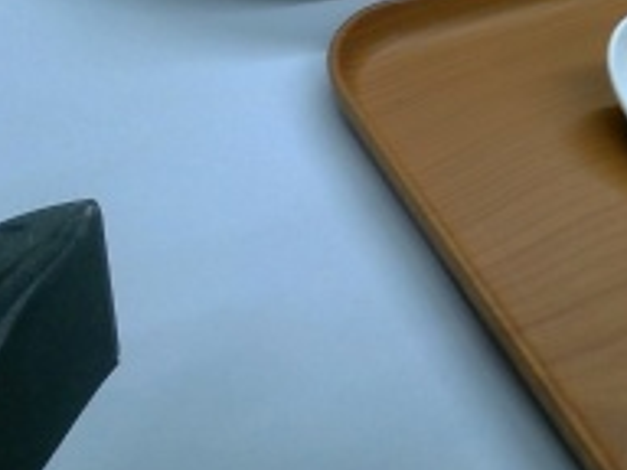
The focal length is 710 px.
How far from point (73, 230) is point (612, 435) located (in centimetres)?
13.3

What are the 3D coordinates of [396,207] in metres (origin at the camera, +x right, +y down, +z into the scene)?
(0.025, -0.008, 0.205)

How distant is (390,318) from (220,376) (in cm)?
4.5

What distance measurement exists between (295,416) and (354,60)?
0.121 m

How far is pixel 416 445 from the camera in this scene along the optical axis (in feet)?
0.541

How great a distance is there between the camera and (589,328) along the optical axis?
177mm

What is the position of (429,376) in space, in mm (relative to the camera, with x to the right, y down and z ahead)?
(29, 35, 175)

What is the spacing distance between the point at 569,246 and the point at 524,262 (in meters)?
0.015

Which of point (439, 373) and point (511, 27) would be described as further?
point (511, 27)

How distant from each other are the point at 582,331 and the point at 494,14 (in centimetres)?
13.0

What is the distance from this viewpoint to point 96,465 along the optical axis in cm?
15.8

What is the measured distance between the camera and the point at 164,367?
0.561 feet

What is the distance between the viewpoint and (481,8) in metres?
0.251

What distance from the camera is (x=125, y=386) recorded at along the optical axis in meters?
0.168

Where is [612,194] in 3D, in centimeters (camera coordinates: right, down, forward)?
(9.0, -1.2, 20.4)

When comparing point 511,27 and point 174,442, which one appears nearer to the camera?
point 174,442

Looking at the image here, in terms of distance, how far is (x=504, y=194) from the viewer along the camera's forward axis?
201mm

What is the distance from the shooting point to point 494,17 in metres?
0.252

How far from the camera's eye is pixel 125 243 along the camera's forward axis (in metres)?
0.190
